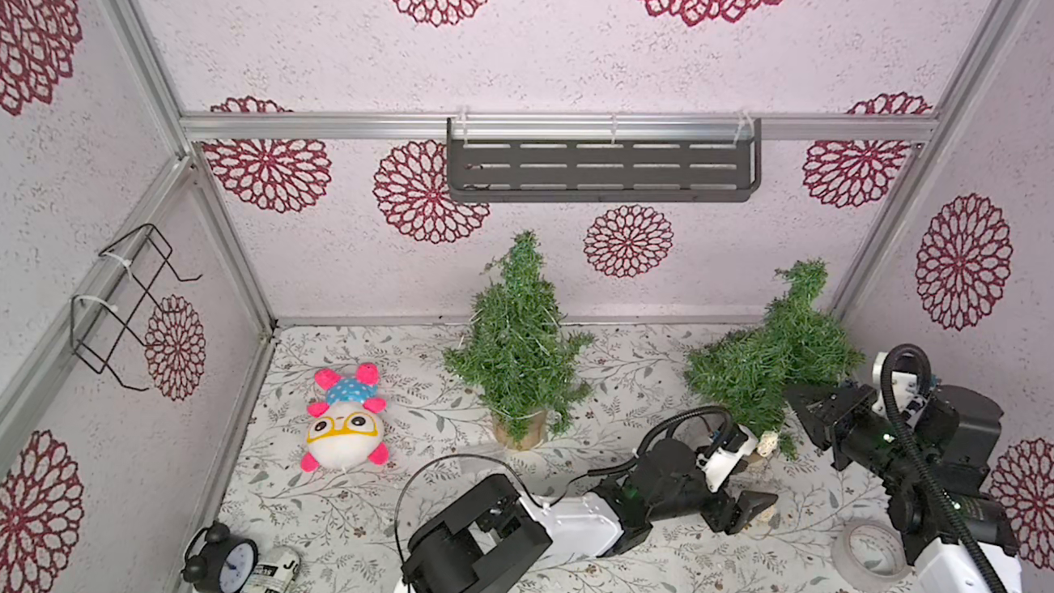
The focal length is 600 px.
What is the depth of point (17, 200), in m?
0.663
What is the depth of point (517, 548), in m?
0.567
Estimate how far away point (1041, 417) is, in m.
0.795
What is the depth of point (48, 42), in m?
0.705
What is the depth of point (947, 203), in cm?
96.9
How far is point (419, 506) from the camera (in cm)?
97.3
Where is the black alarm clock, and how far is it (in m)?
(206, 550), 0.844 m
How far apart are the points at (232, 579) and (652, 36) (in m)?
0.988
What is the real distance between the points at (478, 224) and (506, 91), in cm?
24.9
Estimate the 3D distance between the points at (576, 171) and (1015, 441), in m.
0.740
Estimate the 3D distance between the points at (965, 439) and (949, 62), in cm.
66.6
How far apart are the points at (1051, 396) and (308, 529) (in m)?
1.061
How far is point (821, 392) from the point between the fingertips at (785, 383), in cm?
4.5
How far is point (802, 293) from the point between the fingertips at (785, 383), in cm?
12.1
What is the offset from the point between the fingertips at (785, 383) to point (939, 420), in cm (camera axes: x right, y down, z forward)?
6.9, 3.3, -17.9
